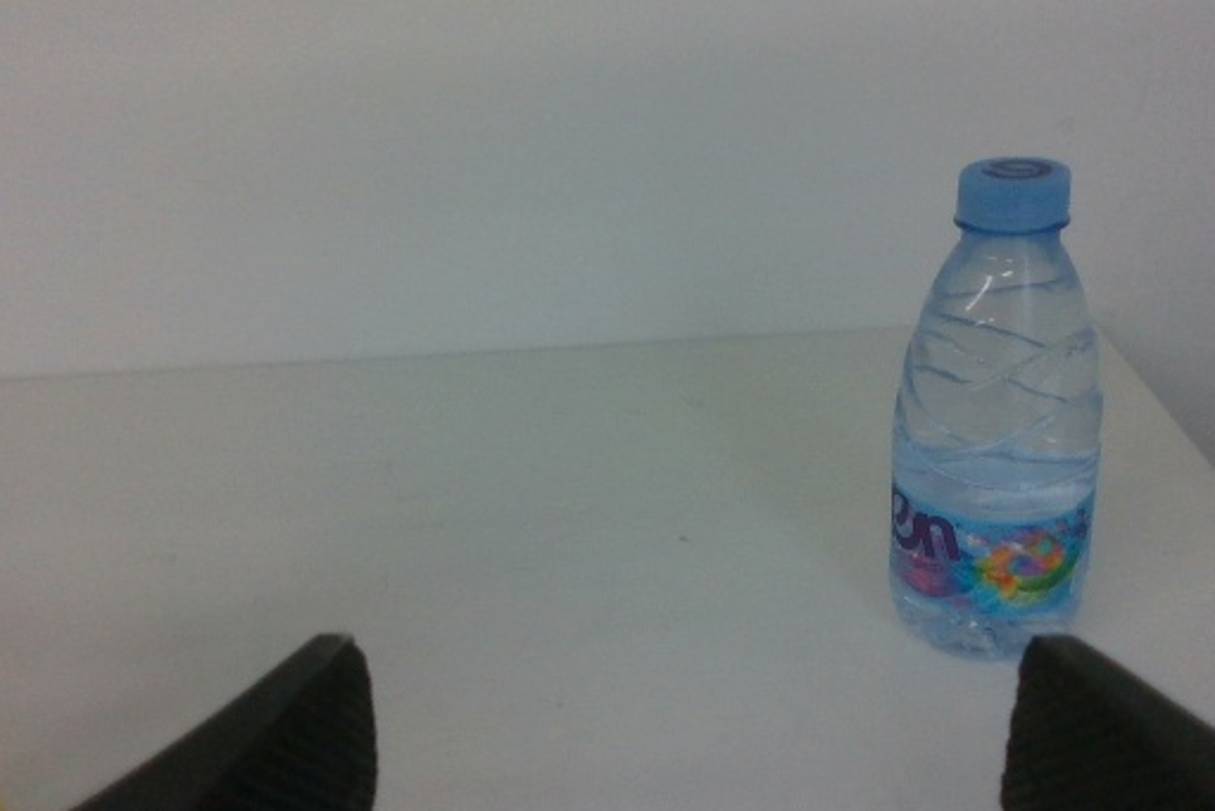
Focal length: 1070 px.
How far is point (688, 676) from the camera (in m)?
0.387
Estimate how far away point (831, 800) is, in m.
0.333
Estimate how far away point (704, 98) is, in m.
0.584
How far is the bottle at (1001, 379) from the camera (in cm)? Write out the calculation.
True size ≈ 16.7 cm
Edge pixels: (980, 654), (1018, 158)
Size in the image = sqrt((1018 - 980)^2 + (654 - 158)^2) = 497 px
Distance from the camera = focal length * true size / size in the image = 1070 * 16.7 / 497 = 36.0 cm
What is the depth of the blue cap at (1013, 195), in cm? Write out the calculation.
True size ≈ 3.1 cm
Edge pixels: (959, 195), (1068, 195)
Size in the image = 1068 - 959 = 109 px
Distance from the camera = focal length * true size / size in the image = 1070 * 3.1 / 109 = 30.4 cm
